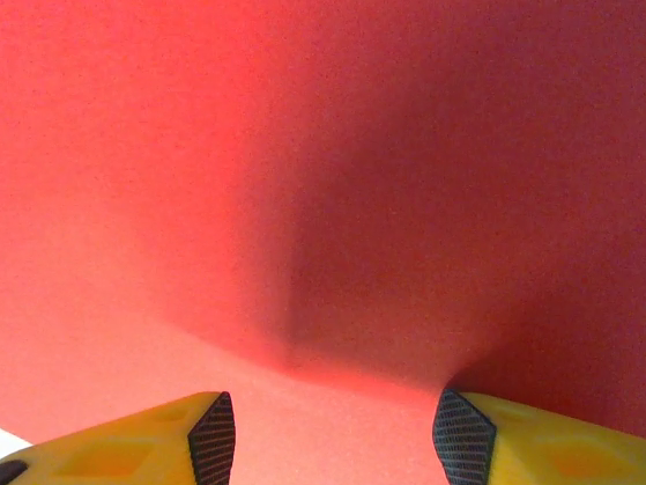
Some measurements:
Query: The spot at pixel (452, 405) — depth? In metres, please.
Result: 0.088 metres
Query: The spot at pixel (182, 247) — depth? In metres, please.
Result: 0.102 metres
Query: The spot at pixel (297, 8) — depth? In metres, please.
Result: 0.078 metres
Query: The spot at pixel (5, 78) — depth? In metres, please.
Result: 0.106 metres
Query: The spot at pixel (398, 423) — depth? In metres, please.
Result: 0.095 metres
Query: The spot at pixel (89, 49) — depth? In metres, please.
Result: 0.096 metres
